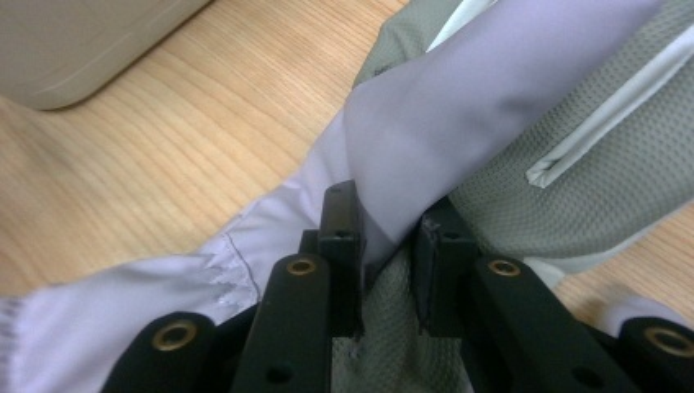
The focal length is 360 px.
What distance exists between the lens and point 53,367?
10.5 cm

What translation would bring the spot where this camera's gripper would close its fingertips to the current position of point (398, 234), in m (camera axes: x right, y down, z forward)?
(0.004, 0.003, -0.023)

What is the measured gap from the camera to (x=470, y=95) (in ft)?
0.230

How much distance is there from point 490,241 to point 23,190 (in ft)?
0.618

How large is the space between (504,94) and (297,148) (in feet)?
0.319

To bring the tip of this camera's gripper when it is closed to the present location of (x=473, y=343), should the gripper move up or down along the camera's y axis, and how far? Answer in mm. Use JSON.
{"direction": "down", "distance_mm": 22}

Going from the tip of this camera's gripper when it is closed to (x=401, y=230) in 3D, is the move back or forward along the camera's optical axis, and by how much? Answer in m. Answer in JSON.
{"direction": "back", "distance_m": 0.023}

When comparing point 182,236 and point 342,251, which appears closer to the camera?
point 342,251

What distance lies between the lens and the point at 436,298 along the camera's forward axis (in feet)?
0.253

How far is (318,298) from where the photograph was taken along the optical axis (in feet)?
0.201

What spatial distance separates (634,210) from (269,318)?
0.087 metres

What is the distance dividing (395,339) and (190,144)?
12.1cm

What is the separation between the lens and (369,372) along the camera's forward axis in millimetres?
78

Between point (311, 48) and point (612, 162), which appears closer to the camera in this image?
point (612, 162)

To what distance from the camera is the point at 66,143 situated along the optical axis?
0.160 metres

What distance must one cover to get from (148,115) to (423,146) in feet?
0.457

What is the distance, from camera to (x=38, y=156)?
6.26 inches

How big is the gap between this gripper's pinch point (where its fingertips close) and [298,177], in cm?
3.6

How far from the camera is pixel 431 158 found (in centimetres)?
7.9

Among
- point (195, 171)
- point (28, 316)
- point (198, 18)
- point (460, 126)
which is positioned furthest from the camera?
point (198, 18)

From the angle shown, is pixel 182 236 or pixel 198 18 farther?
pixel 198 18

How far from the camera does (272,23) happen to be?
17.7cm

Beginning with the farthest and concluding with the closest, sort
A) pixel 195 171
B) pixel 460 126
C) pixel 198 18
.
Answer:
pixel 198 18, pixel 195 171, pixel 460 126

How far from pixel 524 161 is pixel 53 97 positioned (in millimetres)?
191

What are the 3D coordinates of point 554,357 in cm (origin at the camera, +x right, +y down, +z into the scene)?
(2.8, 2.2, 4.8)

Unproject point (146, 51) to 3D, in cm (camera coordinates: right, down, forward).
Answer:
(-10.0, -7.2, 17.6)

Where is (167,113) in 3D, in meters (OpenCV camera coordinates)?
(-0.082, -0.038, 0.162)
